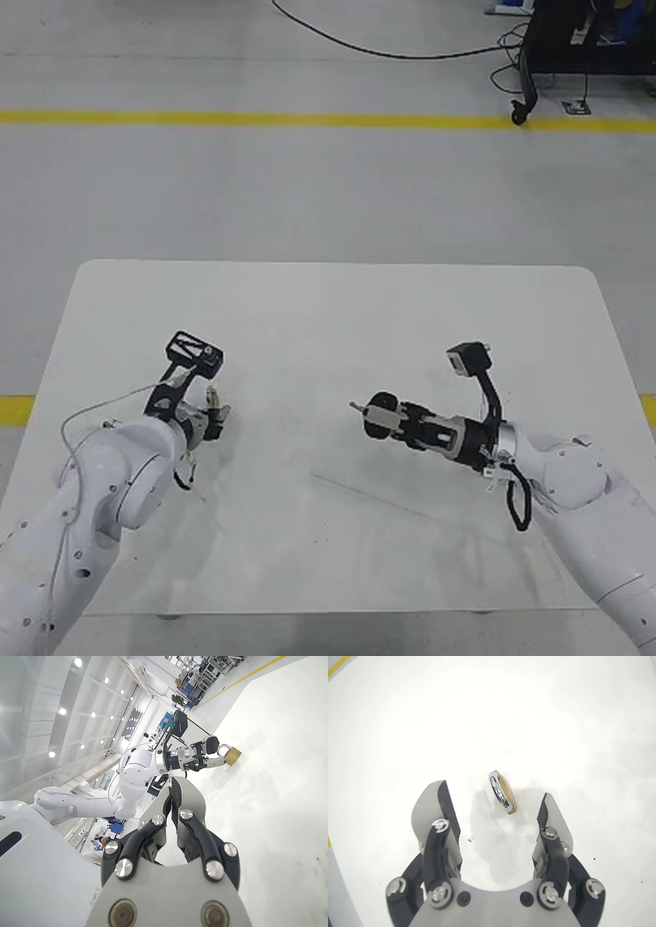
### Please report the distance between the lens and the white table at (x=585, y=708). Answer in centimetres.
16.0 centimeters

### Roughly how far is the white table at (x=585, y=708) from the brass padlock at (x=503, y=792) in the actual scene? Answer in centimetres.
13.2 centimeters

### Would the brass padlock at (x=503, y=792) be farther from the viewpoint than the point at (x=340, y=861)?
No

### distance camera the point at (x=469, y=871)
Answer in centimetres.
18.6 centimeters

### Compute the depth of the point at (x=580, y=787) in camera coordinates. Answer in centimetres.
15.9 centimeters

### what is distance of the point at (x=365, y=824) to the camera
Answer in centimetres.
22.3 centimeters

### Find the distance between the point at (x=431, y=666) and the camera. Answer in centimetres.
20.4 centimeters

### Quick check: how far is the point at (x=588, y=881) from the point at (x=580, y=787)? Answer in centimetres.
11.2 centimeters

